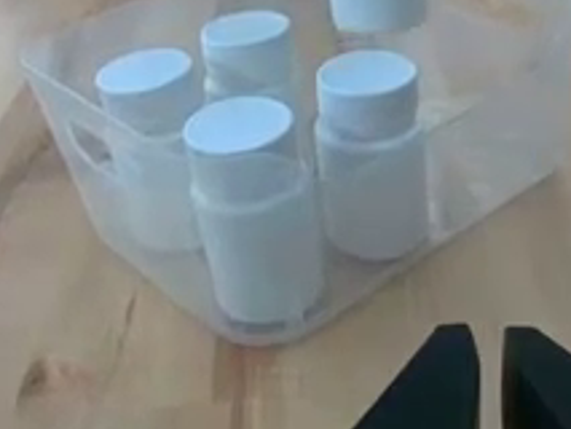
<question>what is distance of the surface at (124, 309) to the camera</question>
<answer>That's 33.9 centimetres.</answer>
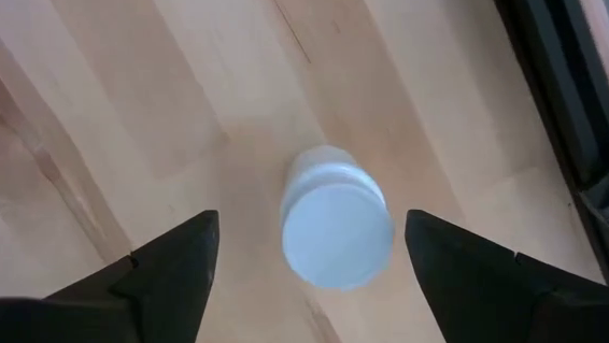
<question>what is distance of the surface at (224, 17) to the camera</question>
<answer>That's 16.7 centimetres.</answer>
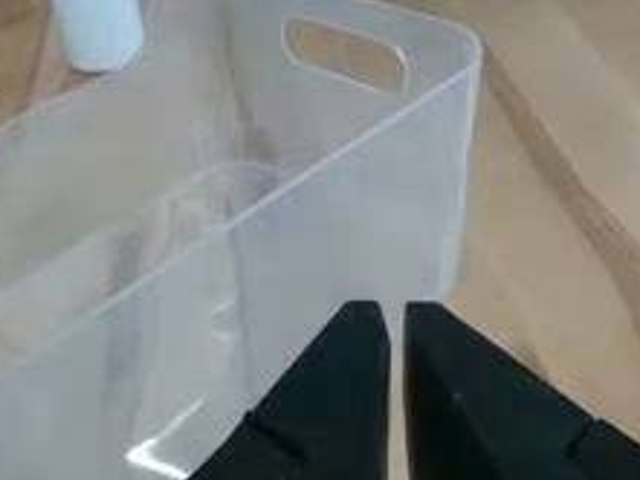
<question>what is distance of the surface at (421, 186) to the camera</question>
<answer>That's 28.2 centimetres.</answer>
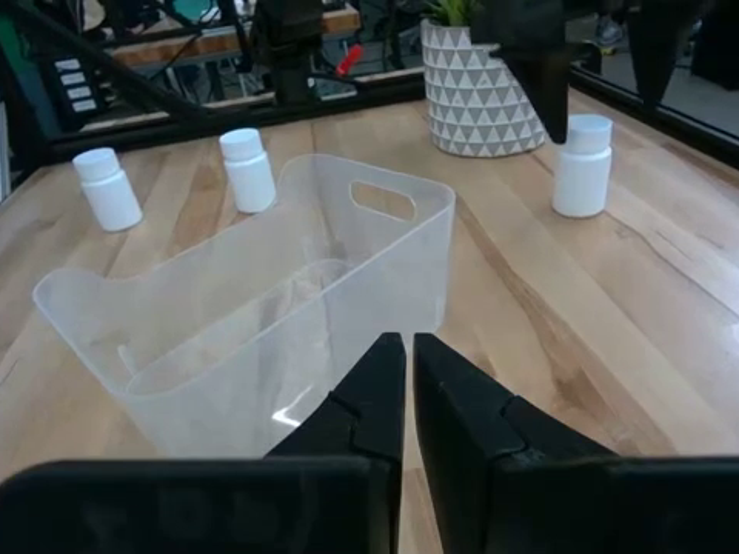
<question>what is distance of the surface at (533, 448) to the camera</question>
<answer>That's 6.1 centimetres.</answer>
